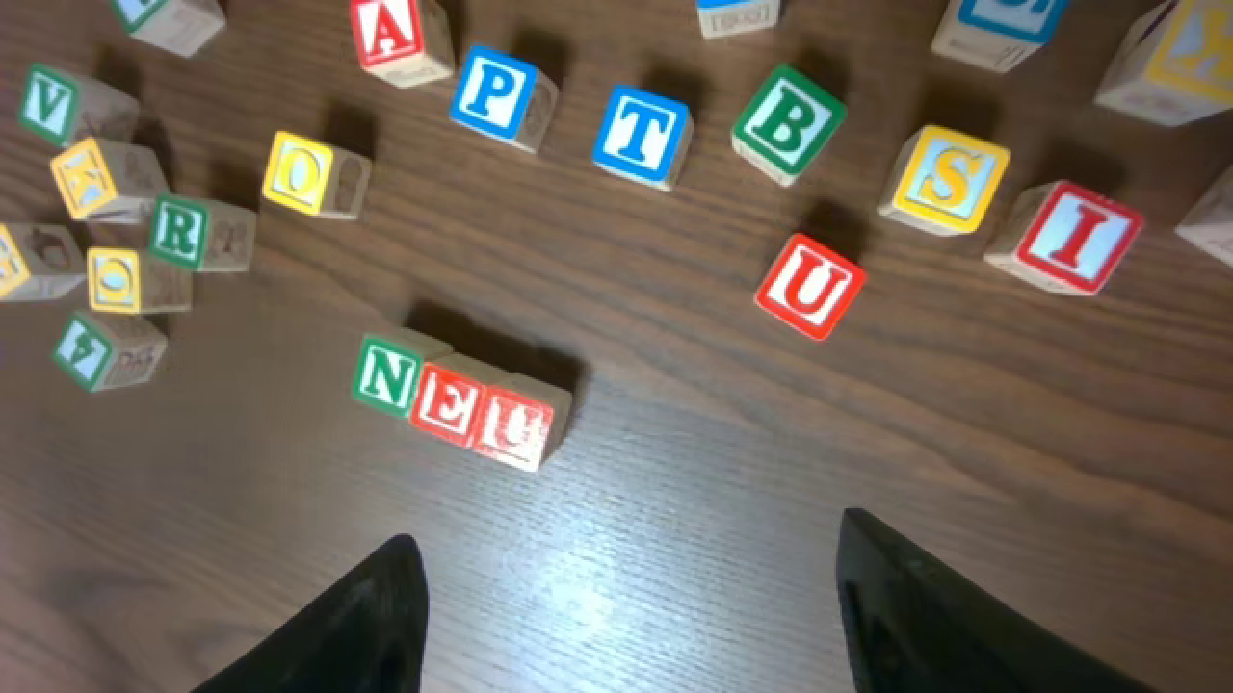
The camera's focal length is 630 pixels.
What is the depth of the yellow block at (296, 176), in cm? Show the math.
Real span ≈ 3.0 cm
Endpoints: (289, 207), (306, 140)
Apparent span = √((306 - 289)² + (207 - 140)²) = 69 px
Depth = focal length · real span / apparent span = 630 · 3.0 / 69 = 27.4 cm
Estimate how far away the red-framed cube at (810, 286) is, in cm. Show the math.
Real span ≈ 3.0 cm
Endpoints: (788, 322), (833, 250)
Apparent span = √((833 - 788)² + (322 - 250)²) = 85 px
Depth = focal length · real span / apparent span = 630 · 3.0 / 85 = 22.2 cm
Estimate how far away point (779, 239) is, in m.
0.26
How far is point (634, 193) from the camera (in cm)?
26.8
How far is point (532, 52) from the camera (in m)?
0.27
